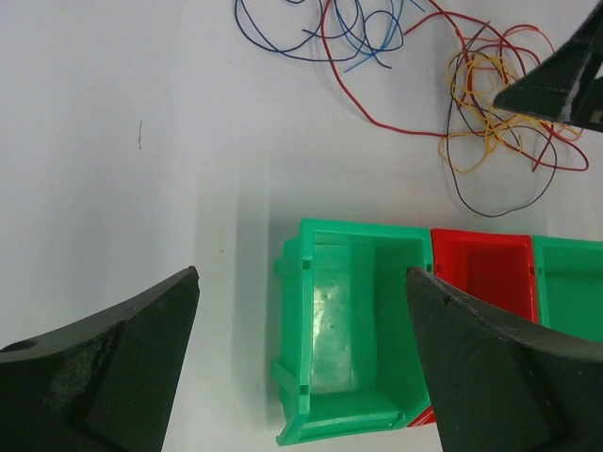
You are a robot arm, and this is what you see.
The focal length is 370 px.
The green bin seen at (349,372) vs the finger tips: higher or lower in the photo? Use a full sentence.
The green bin seen at (349,372) is lower in the photo.
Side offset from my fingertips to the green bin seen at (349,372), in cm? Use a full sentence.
Lining my fingers up with the green bin seen at (349,372) takes a sideways move of 4.5 cm right.
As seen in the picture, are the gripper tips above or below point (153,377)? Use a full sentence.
In the picture, the gripper tips are above point (153,377).
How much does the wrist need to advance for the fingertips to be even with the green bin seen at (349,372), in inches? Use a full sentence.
The approach-axis offset between the TCP and the green bin seen at (349,372) is 1.4 in.
